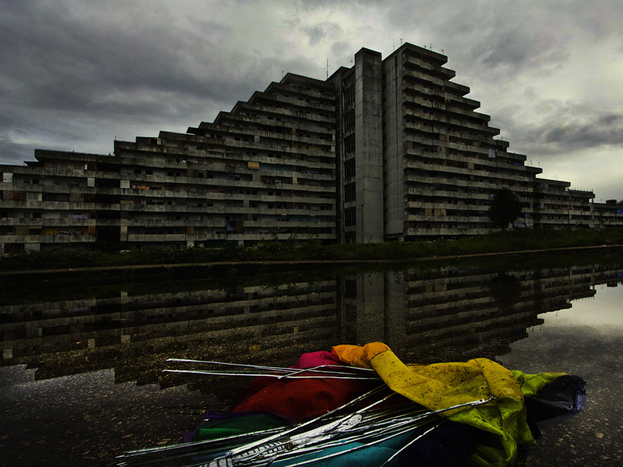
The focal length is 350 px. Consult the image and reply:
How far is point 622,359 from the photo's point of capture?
5.34m

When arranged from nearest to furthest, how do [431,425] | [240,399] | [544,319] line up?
[431,425], [240,399], [544,319]

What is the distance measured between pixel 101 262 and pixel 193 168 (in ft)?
95.9

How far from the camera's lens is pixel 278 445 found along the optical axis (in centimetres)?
291

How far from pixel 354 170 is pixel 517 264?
1446 inches

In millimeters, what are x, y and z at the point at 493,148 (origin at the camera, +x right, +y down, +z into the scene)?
(32951, -15399, 62631)

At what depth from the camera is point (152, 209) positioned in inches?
1806

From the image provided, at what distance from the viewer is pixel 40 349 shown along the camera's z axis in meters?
6.91

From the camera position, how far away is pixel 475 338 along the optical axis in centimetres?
650

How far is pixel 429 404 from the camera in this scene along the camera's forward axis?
3276mm

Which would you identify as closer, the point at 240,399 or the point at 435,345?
the point at 240,399

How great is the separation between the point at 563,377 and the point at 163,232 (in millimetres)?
48525

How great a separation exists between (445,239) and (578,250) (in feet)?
57.3

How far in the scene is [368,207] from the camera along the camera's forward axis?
54.1m

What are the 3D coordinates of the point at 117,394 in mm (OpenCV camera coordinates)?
(-2486, 2077, 4560)

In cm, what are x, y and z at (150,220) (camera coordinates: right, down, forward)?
(-2070, -163, 4562)

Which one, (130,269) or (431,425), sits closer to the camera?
(431,425)

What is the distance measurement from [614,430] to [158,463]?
4.31 meters

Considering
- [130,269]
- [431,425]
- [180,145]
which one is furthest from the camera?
[180,145]

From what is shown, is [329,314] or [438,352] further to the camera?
[329,314]

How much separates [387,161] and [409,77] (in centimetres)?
1309

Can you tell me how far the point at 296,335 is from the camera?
7.20m

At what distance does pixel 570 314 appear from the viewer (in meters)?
8.38
